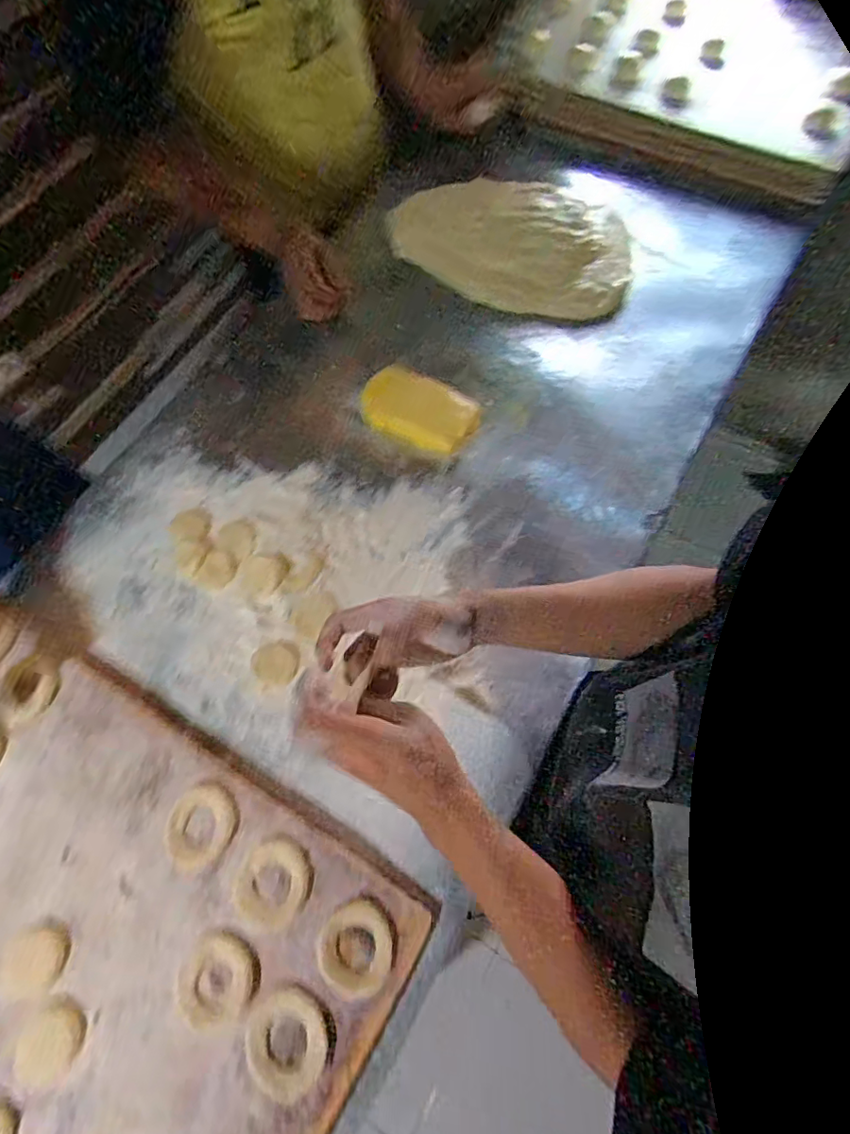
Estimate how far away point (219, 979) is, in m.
0.465
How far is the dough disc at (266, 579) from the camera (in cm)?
62.3
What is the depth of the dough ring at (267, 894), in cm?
49.5
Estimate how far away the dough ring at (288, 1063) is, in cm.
45.1
